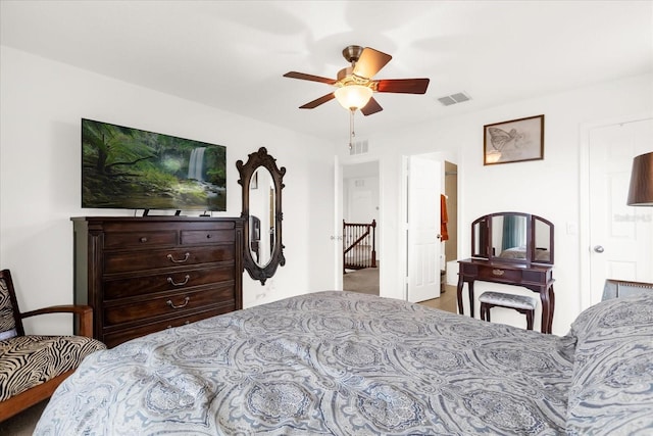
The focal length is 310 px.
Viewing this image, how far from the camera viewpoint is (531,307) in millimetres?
2887

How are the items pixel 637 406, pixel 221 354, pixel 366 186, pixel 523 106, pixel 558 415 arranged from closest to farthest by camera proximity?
pixel 637 406 → pixel 558 415 → pixel 221 354 → pixel 523 106 → pixel 366 186

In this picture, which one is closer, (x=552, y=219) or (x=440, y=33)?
(x=440, y=33)

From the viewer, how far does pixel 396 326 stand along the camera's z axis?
150cm

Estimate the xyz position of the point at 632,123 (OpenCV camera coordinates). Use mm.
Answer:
(2650, -823, 2727)

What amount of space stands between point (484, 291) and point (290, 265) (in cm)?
243

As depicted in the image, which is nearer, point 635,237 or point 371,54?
point 371,54

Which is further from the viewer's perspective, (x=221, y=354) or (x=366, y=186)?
(x=366, y=186)

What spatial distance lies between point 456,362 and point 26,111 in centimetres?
325

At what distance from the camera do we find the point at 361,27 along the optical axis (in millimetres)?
2008

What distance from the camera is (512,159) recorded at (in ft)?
10.9

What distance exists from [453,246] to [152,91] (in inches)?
186

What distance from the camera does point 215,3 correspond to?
1.81 m

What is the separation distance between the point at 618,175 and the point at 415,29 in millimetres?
2304

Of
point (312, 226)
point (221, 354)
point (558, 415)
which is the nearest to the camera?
point (558, 415)

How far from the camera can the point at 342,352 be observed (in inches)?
47.1

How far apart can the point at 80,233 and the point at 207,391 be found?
2.19 meters

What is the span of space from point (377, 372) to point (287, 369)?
305mm

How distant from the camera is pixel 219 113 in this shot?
11.7 feet

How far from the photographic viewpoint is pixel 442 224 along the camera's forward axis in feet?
16.7

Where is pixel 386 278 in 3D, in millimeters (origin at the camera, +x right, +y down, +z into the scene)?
(844, 851, 4445)

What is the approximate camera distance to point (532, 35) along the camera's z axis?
211 cm

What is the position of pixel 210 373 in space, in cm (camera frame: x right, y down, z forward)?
(-38, 51, 104)
